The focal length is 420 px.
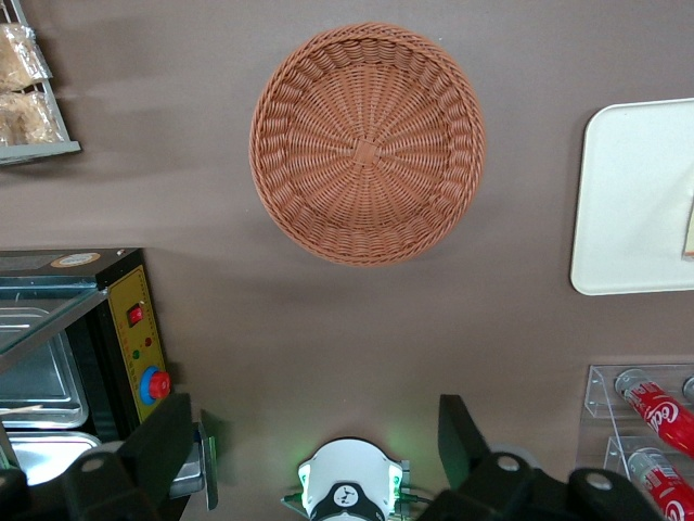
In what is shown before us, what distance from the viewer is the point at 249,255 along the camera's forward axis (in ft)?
2.089

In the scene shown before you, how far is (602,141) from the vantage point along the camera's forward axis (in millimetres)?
553

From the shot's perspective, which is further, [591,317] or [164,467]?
[591,317]

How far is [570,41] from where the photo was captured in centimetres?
51.7

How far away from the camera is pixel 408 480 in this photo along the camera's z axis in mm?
774

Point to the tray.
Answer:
(629, 206)

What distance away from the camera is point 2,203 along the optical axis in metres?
0.628

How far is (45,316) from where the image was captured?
482mm

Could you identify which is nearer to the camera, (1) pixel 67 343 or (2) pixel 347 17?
(2) pixel 347 17

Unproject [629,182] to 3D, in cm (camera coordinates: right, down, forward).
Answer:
(38.1, -11.4, 57.0)

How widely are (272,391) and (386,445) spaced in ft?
0.741

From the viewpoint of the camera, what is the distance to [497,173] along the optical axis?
576 millimetres

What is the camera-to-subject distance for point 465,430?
0.394 ft

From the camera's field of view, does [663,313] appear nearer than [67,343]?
No

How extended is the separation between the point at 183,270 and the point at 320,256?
232 mm

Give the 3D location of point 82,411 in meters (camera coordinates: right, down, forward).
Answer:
(-0.393, 0.214, 0.614)

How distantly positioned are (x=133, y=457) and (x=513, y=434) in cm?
74.2

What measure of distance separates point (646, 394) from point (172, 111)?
78.9cm
